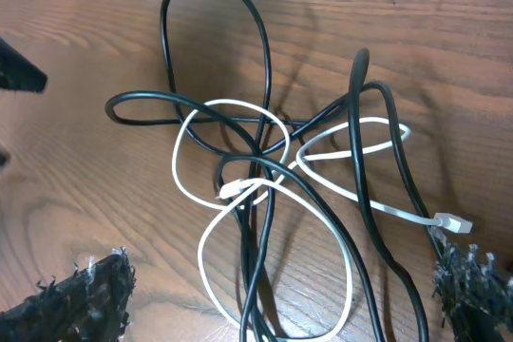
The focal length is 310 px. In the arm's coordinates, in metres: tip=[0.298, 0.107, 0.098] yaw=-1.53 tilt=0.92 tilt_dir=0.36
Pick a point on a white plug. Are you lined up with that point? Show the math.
White plug: at (454, 223)
Where the gripper would land if lowered straight down: (344, 295)
Error right in the image ≈ 0.066 m
Error up in the image ≈ 0.036 m
Image right, in the arm's axes = (cos(yaw), sin(yaw)) = (cos(-1.53), sin(-1.53)) = (0.041, -0.999)
Image up, in the arm's axes = (-sin(yaw), cos(yaw)) = (0.999, 0.041)
Move = error right * image right + error up * image up = 0.066 * (0.041, -0.999) + 0.036 * (0.999, 0.041) = (0.039, -0.064) m
Goal = tip + move = (0.298, 0.107) + (0.039, -0.064) = (0.337, 0.043) m
Length of the move = sqrt(0.039^2 + (-0.064)^2) = 0.075 m
Lined up (within 0.02 m)? 0.075 >= 0.02, so no
